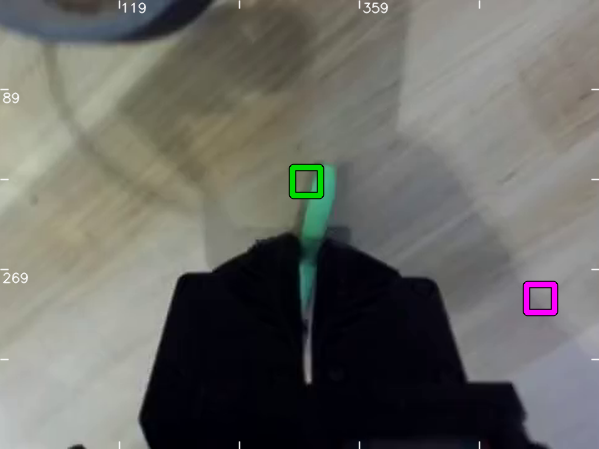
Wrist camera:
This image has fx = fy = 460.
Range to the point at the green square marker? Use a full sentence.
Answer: Relative to the camera, the point at the green square marker sits at a depth of 19.9 centimetres.
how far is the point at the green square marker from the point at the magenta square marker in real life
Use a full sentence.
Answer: Between the point at the magenta square marker and the point at the green square marker, the distance is 12.9 centimetres.
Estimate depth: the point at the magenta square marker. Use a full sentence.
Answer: The picture puts the point at the magenta square marker at a depth of 22.2 centimetres.
